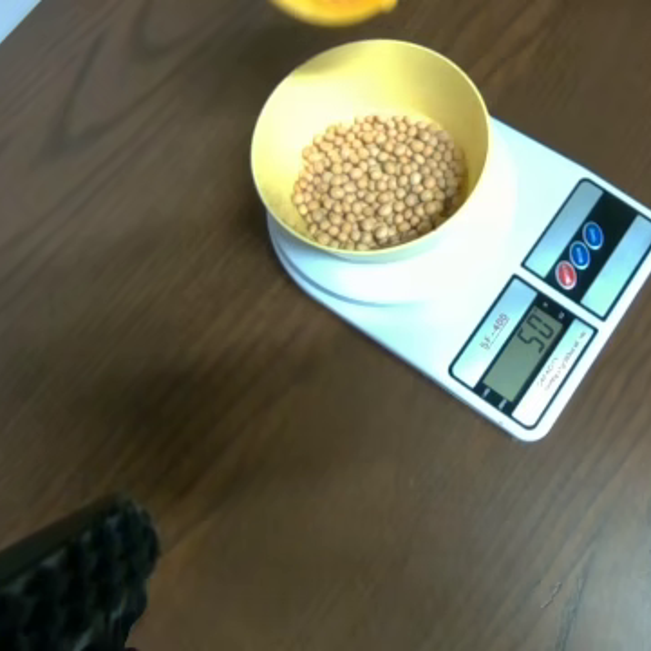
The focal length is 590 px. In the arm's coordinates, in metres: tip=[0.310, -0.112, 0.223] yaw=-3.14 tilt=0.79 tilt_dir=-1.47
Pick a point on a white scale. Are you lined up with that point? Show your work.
White scale: pixel (496, 315)
Spot straight below the gripper: (454, 529)
Offset right in the image ≈ 0.024 m
Offset up in the image ≈ 0.110 m
Image right, in the arm's axes = (cos(yaw), sin(yaw)) = (cos(-3.14), sin(-3.14)) = (-1.000, -0.002)
Image up, in the arm's axes = (-sin(yaw), cos(yaw)) = (0.002, -1.000)
Move = offset right · image right + offset up · image up = 0.024 · (-1.000, -0.002) + 0.110 · (0.002, -1.000) = (-0.024, -0.110) m
Target = tip + move = (0.310, -0.112) + (-0.024, -0.110) = (0.286, -0.222) m
Length of the move = √((-0.024)² + (-0.110)²) = 0.113 m
Lined up (within 0.02 m)? 0.113 ≥ 0.02, so no
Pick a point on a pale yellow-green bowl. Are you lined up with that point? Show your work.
Pale yellow-green bowl: pixel (384, 78)
Spot straight below the gripper: (454, 529)
Offset right in the image ≈ -0.034 m
Offset up in the image ≈ 0.231 m
Image right, in the arm's axes = (cos(yaw), sin(yaw)) = (cos(-3.14), sin(-3.14)) = (-1.000, -0.002)
Image up, in the arm's axes = (-sin(yaw), cos(yaw)) = (0.002, -1.000)
Move = offset right · image right + offset up · image up = -0.034 · (-1.000, -0.002) + 0.231 · (0.002, -1.000) = (0.034, -0.231) m
Target = tip + move = (0.310, -0.112) + (0.034, -0.231) = (0.344, -0.343) m
Length of the move = √(0.034² + (-0.231)²) = 0.233 m
Lined up (within 0.02 m)? 0.233 ≥ 0.02, so no
